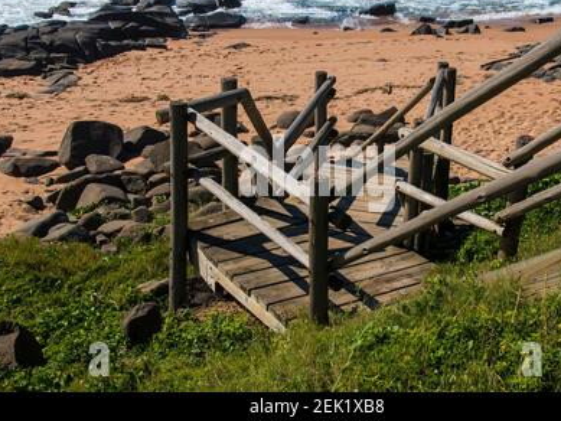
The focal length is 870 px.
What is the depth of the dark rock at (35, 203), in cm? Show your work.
Edges: (23, 202), (43, 202)
True size ≈ 31.1 cm
Size in the image = 43 − 23 = 20 px
Distance from the camera = focal length × true size / size in the image = 870 × 31.1 / 20 = 1352.8 cm
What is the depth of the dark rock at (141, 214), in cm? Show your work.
Edges: (130, 214), (152, 214)
True size ≈ 28.8 cm
Size in the image = 152 − 130 = 22 px
Distance from the camera = focal length × true size / size in the image = 870 × 28.8 / 22 = 1138.9 cm
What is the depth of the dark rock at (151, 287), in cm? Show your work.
Edges: (137, 290), (168, 285)
True size ≈ 32.1 cm
Size in the image = √((168 − 137)² + (290 − 285)²) = 31 px
Distance from the camera = focal length × true size / size in the image = 870 × 32.1 / 31 = 900.9 cm
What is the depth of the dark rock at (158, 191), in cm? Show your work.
Edges: (145, 194), (170, 189)
True size ≈ 37.8 cm
Size in the image = √((170 − 145)² + (194 − 189)²) = 25 px
Distance from the camera = focal length × true size / size in the image = 870 × 37.8 / 25 = 1315.4 cm
